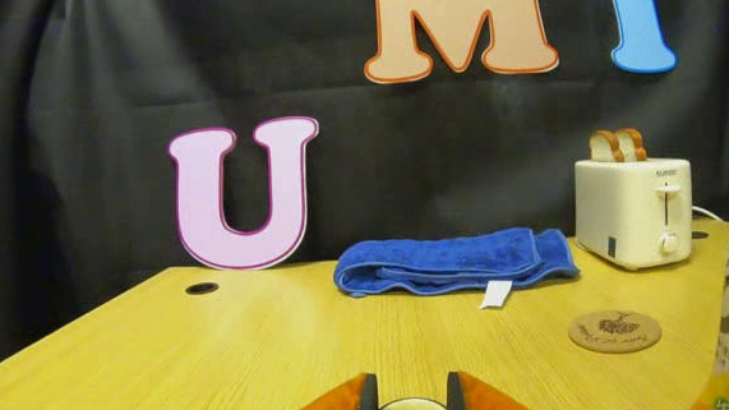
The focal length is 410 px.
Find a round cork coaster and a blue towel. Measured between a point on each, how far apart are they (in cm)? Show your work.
Round cork coaster: at (610, 331), depth ≈ 32.0 cm
Blue towel: at (434, 267), depth ≈ 53.2 cm
Difference in the image plane ≈ 15.3 cm
Depth difference = 53.2 − 32.0 = 21.2 cm
Distance = √(difference in the image plane² + depth difference²) = √(15.3² + 21.2²) = 26.1 cm
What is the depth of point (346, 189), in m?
0.687
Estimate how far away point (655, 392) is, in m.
0.215
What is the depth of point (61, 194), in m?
0.553
